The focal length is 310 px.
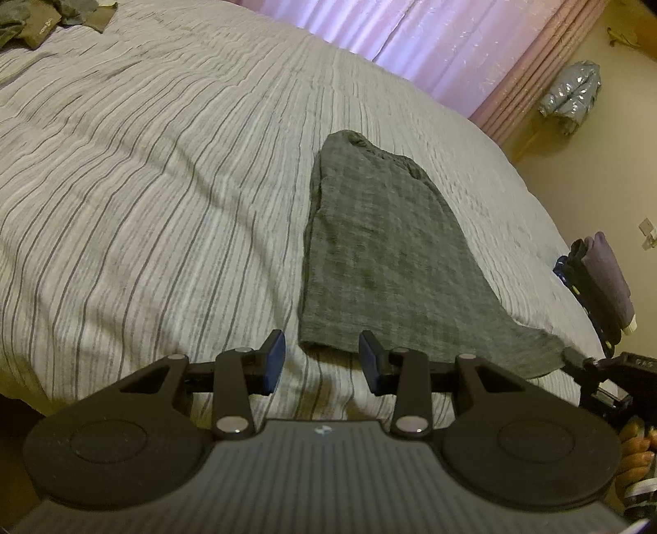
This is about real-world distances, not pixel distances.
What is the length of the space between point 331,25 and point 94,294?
2040 mm

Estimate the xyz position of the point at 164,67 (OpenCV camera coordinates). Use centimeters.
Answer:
(-24.4, -31.7, 35.9)

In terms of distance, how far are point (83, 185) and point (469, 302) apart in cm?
38.6

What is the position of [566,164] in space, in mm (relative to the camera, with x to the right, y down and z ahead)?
(1805, -775, 1633)

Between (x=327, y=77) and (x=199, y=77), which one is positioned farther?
(x=327, y=77)

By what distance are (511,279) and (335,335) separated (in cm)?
40.2

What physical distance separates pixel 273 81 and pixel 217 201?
1.359 feet

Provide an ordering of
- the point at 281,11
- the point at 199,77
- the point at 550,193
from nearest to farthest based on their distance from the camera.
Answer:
the point at 199,77 → the point at 281,11 → the point at 550,193

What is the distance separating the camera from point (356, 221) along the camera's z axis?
0.948ft

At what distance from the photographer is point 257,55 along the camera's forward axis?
600 mm

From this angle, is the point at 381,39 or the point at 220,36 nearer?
the point at 220,36

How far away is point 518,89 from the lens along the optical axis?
5.143ft

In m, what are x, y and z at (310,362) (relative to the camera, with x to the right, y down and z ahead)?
(-0.007, 0.061, 0.198)

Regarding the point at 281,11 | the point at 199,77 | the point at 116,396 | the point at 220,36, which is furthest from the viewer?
the point at 281,11

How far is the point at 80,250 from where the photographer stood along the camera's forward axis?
6.33 inches

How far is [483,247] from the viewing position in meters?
0.48

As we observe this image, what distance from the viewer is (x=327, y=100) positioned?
0.58 metres

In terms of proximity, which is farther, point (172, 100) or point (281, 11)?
point (281, 11)

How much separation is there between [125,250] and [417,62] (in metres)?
2.11

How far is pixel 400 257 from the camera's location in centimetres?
29.2

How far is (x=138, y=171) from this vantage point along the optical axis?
0.745ft

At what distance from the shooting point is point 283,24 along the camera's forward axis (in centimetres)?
102.9

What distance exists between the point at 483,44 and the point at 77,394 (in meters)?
2.37
